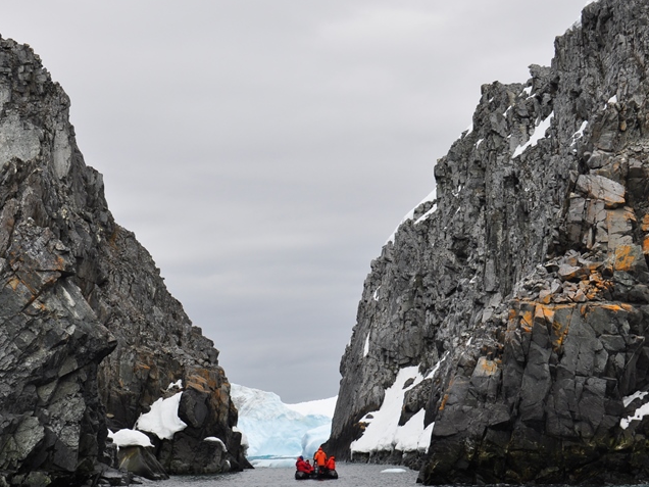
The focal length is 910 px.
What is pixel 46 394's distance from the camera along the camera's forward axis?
64823mm

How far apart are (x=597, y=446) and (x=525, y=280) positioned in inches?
687

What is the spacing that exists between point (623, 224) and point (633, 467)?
20733 millimetres

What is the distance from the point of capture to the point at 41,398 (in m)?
64.4

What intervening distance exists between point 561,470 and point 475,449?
624 cm

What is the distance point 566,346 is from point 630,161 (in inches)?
782

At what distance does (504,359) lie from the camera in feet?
226

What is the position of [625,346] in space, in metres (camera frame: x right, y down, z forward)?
(21.41, 7.39, 66.52)

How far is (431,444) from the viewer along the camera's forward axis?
68.8m

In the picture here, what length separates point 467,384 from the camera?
69.5 meters

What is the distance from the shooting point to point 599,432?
2507 inches

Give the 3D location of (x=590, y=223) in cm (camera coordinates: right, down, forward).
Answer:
(2157, -162, 7603)

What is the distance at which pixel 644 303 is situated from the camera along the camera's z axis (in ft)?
230

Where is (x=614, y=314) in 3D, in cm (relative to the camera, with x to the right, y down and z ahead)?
(2104, 522, 6771)

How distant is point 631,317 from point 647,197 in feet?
41.7

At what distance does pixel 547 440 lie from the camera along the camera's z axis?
64502 millimetres

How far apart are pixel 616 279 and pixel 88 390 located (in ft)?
138

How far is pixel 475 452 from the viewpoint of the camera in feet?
218
